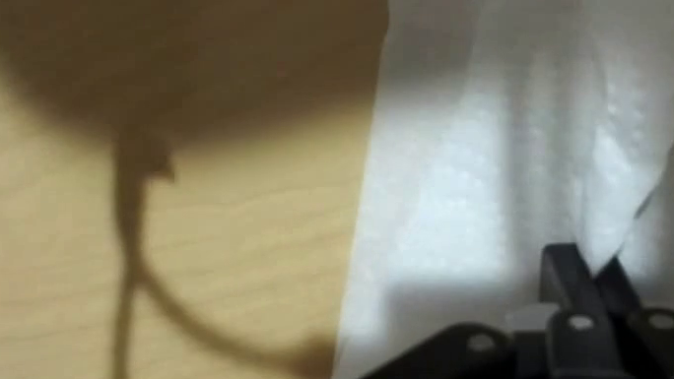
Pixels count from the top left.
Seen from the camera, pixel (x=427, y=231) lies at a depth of 18.2 cm.
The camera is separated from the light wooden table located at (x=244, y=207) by 20.6 cm.
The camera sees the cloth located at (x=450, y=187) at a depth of 17.9 cm.
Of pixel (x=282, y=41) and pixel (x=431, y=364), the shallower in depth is pixel (x=431, y=364).
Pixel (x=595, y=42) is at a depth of 16.1 cm.
